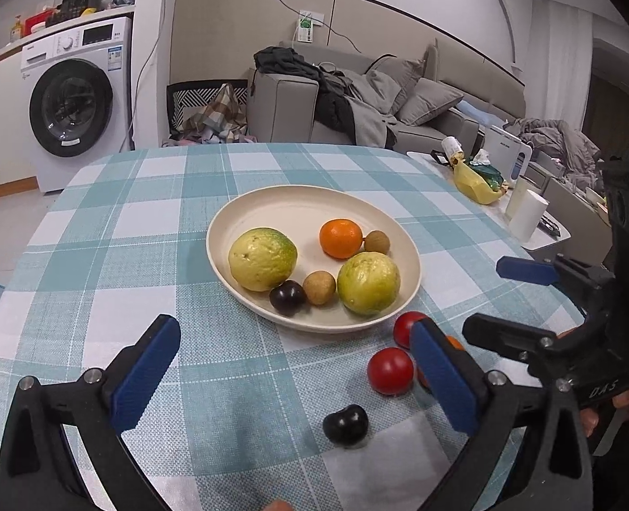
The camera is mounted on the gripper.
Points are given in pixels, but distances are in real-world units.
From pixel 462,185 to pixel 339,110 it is 67.1cm.
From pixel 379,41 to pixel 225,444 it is 228.7cm.
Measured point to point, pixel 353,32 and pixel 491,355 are 208.4cm apart.
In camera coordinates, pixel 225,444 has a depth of 12.6cm.
